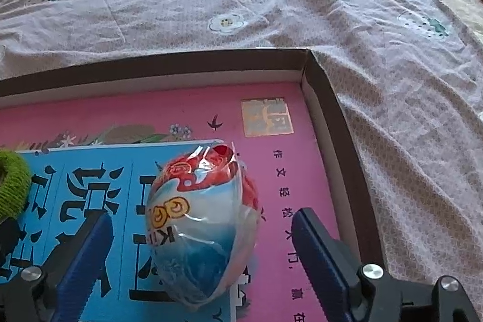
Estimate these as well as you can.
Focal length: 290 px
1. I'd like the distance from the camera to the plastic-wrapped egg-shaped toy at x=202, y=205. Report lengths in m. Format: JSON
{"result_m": 0.106}
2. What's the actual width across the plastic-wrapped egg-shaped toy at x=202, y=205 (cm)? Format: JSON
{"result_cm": 4.8}
